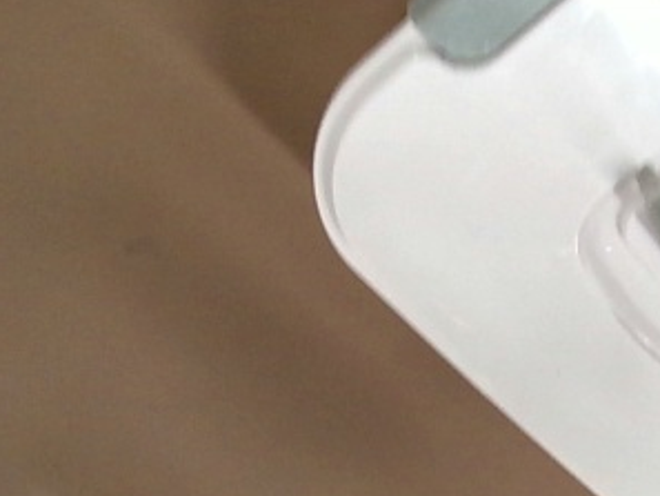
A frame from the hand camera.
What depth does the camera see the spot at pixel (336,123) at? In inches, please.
I'd say 13.4 inches.
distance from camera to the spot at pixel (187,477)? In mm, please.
About 612 millimeters.
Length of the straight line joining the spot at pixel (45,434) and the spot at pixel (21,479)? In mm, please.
Close to 44 millimeters.
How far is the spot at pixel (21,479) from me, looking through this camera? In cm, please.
It's 61.6 centimeters away.
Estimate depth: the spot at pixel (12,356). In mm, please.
572 millimeters or so.
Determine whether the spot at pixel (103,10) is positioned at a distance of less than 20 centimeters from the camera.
No
